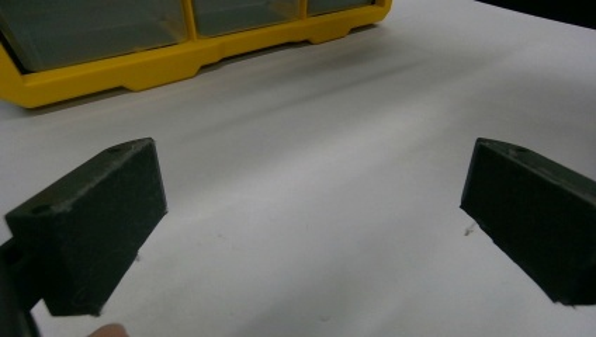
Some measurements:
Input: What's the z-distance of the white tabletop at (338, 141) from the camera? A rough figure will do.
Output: 9 in
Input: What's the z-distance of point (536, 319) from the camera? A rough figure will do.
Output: 6 in
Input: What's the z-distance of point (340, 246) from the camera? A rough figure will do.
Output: 6 in
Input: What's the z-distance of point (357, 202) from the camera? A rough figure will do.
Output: 7 in
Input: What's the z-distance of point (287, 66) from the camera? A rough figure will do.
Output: 12 in
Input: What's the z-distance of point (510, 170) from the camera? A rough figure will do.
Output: 3 in
